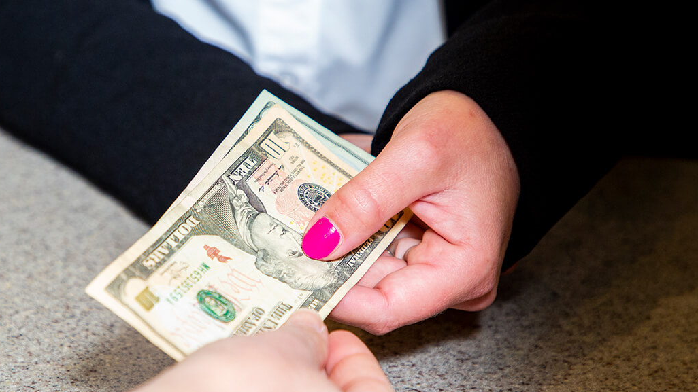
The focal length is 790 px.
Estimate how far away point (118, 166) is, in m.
0.385
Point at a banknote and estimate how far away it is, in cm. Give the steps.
Pixel: (241, 239)
Opposite edges: (138, 329), (351, 146)
Span in the image = √((351 - 138)² + (329 - 146)²) = 281 px
Real span ≈ 11.3 cm
Depth = focal length · real span / span in the image = 790 · 11.3 / 281 = 31.8 cm
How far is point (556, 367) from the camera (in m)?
0.317
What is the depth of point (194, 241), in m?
0.317
